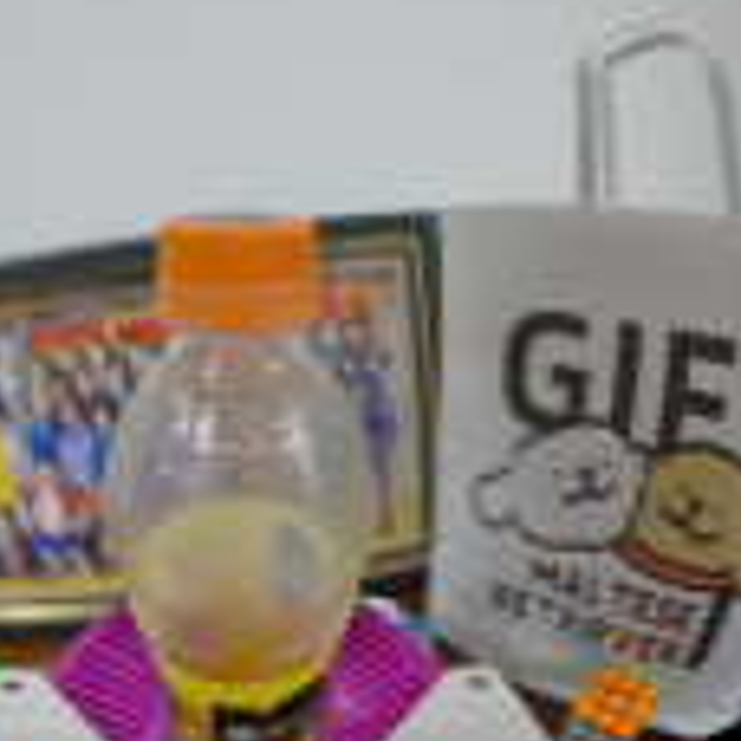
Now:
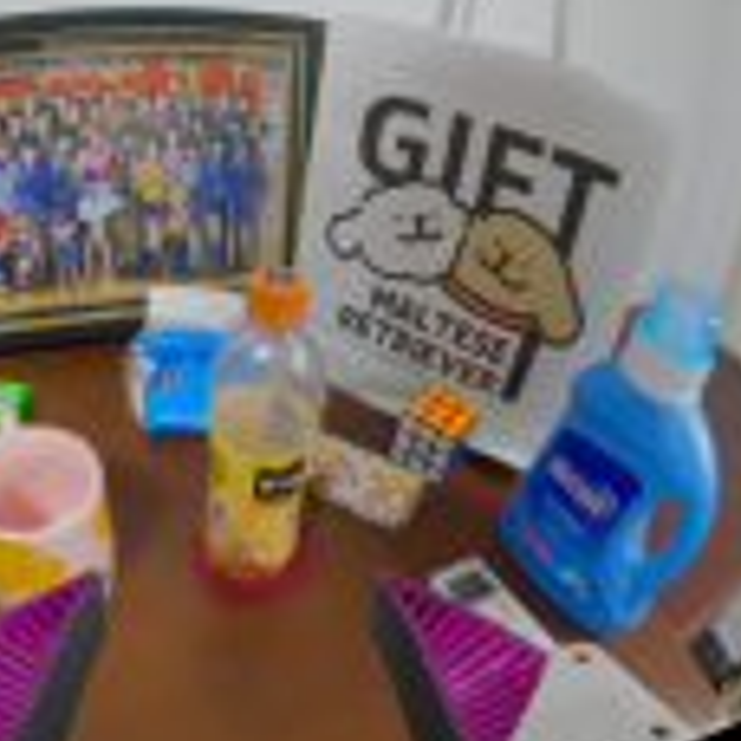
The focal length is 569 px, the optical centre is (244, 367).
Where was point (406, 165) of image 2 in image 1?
[564, 404]
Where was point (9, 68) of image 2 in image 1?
[70, 312]
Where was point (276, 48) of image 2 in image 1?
[384, 258]
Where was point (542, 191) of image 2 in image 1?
[737, 411]
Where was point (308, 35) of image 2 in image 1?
[420, 235]
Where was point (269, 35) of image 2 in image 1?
[373, 241]
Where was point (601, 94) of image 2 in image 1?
out of view
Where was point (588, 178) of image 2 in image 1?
out of view
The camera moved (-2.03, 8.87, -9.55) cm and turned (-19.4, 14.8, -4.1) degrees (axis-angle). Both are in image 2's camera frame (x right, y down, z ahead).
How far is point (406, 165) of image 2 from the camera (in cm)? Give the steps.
Same point in image 1: (564, 404)
Lens distortion: too large to triangulate
Depth ~ 43.8 cm
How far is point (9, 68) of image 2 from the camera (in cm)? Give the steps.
Same point in image 1: (70, 312)
Lens distortion: too large to triangulate
Depth ~ 47.2 cm
